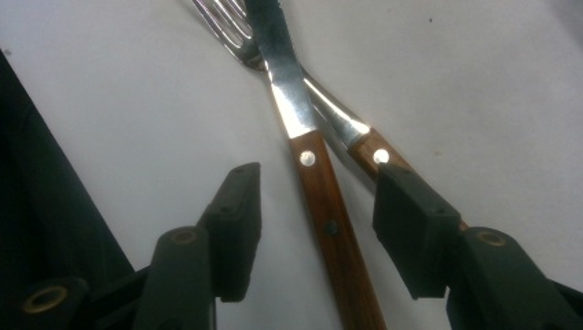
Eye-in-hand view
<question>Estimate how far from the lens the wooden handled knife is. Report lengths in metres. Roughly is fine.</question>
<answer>0.11</answer>
